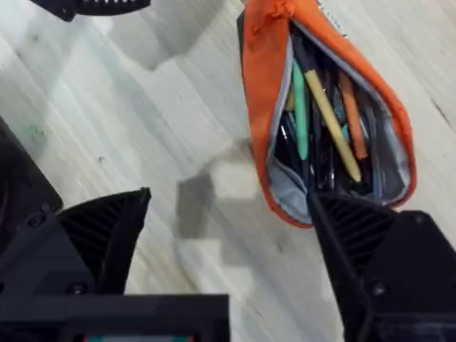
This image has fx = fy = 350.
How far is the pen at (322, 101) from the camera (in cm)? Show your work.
Real size ~ 14.1 cm
Edge pixels: (294, 39), (359, 181)
Apparent size = sqrt((359 - 294)**2 + (181 - 39)**2) = 156 px
Depth = focal length * real size / apparent size = 350 * 14.1 / 156 = 31.6 cm
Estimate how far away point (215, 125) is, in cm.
37.2
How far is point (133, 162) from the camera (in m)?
0.39
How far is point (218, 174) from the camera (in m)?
0.38
